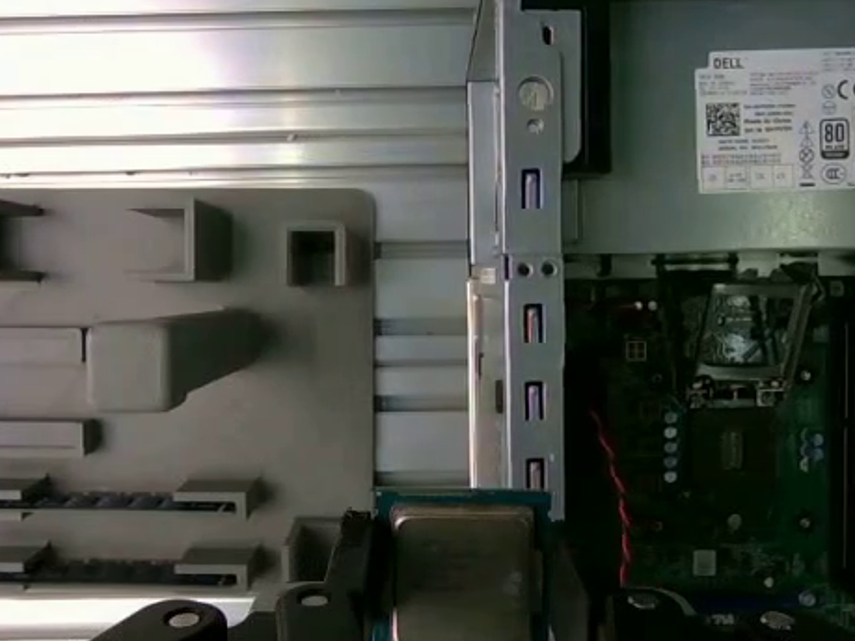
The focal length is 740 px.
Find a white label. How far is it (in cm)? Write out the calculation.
Position in the image: (790, 120)
Edge pixels: (821, 49), (825, 188)
Apparent span = sqrt((825 - 821)^2 + (188 - 49)^2) = 139 px
Physical span ≈ 4.2 cm
Depth = focal length * physical span / apparent span = 740 * 4.2 / 139 = 22.4 cm
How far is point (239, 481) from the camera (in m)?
0.38
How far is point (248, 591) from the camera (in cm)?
36.9
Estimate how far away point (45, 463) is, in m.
0.38
